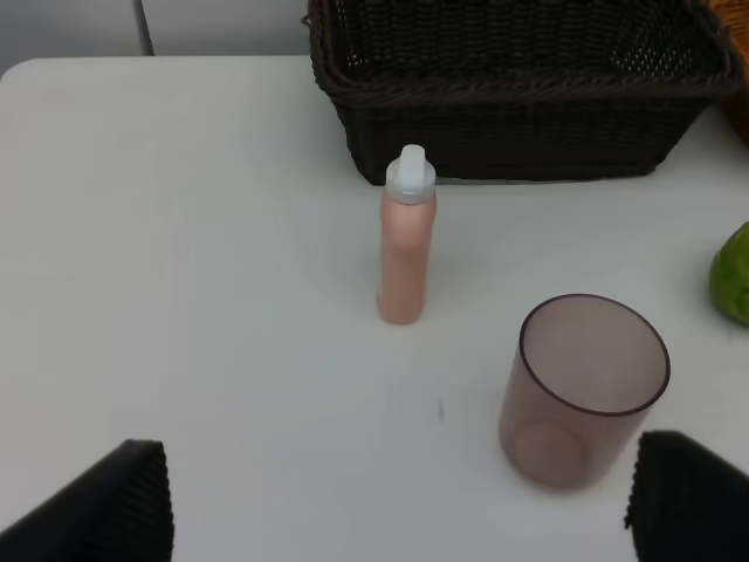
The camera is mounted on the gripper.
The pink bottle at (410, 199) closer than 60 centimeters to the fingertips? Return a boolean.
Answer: True
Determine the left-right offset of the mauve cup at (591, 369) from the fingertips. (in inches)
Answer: Right: 4.5 inches.
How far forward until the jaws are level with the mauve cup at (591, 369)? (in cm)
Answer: 24.0 centimeters.
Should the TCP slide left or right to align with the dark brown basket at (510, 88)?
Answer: Right.
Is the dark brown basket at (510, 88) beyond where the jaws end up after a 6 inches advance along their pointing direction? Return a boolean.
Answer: True
